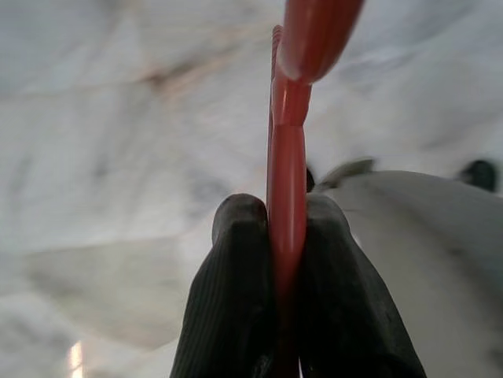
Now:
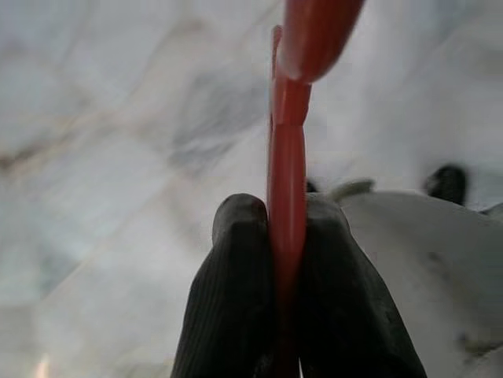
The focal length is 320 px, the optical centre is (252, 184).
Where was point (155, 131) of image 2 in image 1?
hidden
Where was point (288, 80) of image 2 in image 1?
on the gripper
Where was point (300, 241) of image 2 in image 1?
on the gripper
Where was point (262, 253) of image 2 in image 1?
on the gripper
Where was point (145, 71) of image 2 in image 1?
out of view
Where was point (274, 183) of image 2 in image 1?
on the gripper
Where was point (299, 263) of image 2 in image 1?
on the gripper
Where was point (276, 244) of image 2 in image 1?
on the gripper
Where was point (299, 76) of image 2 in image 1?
on the gripper
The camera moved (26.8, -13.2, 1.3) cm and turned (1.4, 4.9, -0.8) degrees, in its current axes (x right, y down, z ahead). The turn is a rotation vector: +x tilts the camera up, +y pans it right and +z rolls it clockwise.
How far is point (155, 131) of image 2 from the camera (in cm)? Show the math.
Same point in image 1: hidden, so can't triangulate
Depth by eye ≈ 59.9 cm
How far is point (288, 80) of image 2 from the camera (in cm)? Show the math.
Same point in image 1: it moves with the camera, so can't triangulate
Depth by eye ≈ 6.6 cm
